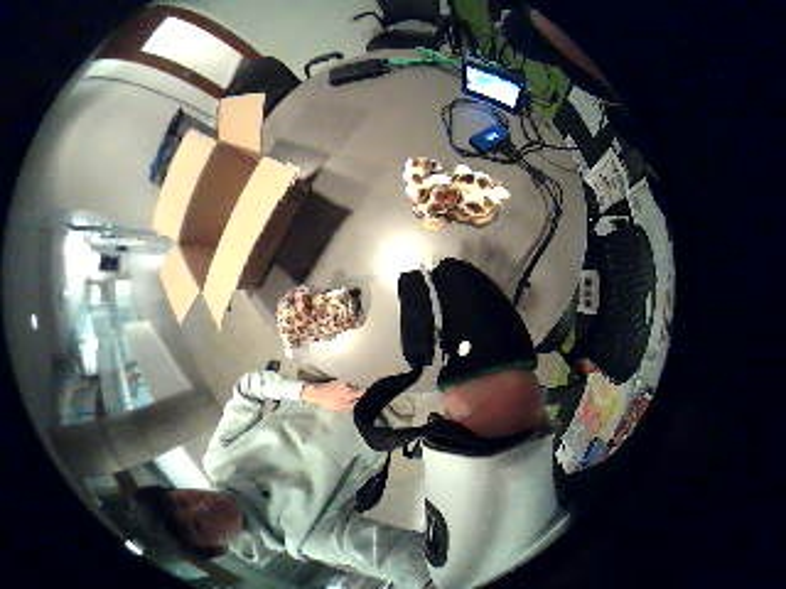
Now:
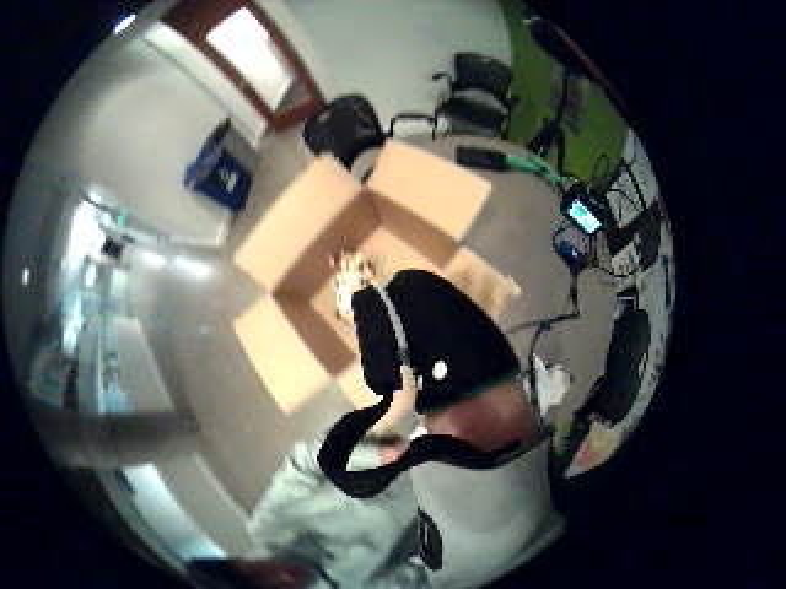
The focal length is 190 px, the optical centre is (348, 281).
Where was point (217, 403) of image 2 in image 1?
[228, 371]
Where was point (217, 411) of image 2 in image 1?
[229, 378]
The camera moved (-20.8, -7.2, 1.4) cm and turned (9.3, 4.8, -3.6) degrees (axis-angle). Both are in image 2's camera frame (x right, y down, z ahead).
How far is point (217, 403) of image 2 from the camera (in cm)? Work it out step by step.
Match in image 1: (228, 371)
Lens distortion: too large to triangulate
Depth by eye ≈ 145.8 cm
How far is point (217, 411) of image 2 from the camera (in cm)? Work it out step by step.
Match in image 1: (229, 378)
Lens distortion: too large to triangulate
Depth by eye ≈ 143.7 cm
